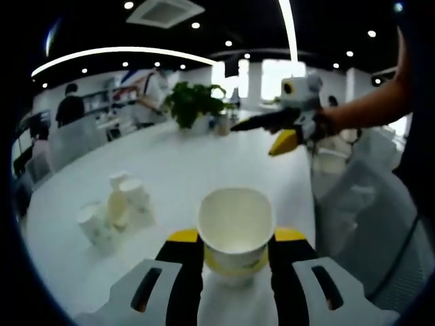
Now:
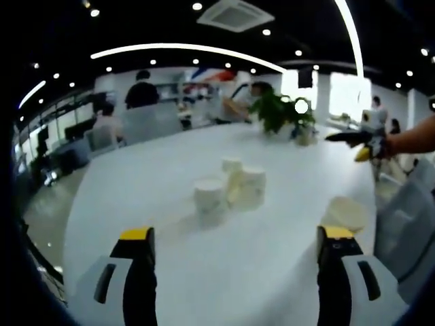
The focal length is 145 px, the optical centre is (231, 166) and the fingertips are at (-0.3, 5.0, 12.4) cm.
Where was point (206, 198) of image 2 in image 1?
[87, 229]
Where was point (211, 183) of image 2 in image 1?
[88, 211]
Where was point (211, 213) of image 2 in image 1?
[98, 243]
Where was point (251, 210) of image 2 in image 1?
[146, 228]
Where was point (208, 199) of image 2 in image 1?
[89, 229]
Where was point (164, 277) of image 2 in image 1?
out of view
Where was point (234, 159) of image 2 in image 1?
[121, 173]
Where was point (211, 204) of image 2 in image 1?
[93, 234]
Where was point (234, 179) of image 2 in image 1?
[115, 200]
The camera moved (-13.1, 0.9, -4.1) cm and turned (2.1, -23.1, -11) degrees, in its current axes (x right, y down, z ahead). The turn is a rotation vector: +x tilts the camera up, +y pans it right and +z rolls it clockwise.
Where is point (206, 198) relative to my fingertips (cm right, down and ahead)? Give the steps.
Match in image 1: (87, 229)
Lens distortion: too large to triangulate
Estimated depth ≈ 23.8 cm
Right of the camera ≈ -4.2 cm
Down from the camera ≈ 5.4 cm
Offset = (right, down, depth) − fingertips = (-4.2, 5.4, 23.8) − (-0.3, 5.0, 12.4) = (-3.9, 0.4, 11.4) cm
If I closed now, would that point be between the fingertips? no
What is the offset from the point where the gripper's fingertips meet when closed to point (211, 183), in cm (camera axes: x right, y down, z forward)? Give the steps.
Match in image 1: (88, 211)
Lens distortion: too large to triangulate
Estimated depth ≈ 25.9 cm
Right of the camera ≈ -3.7 cm
Down from the camera ≈ 2.9 cm
Offset = (right, down, depth) − fingertips = (-3.7, 2.9, 25.9) − (-0.3, 5.0, 12.4) = (-3.4, -2.1, 13.5) cm
If I closed now, would that point be between the fingertips? no
